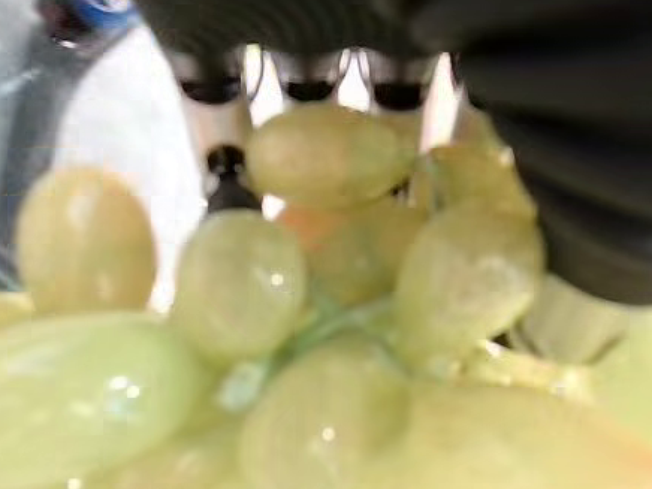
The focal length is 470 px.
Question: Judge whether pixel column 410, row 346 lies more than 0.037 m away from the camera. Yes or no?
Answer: Yes

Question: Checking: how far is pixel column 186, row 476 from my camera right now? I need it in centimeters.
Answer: 8.5

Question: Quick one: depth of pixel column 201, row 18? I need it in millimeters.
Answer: 92

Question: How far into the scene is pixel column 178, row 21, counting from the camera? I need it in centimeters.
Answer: 9.5

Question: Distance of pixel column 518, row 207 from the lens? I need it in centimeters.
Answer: 9.3

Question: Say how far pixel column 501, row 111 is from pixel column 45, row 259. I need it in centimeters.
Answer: 8.6

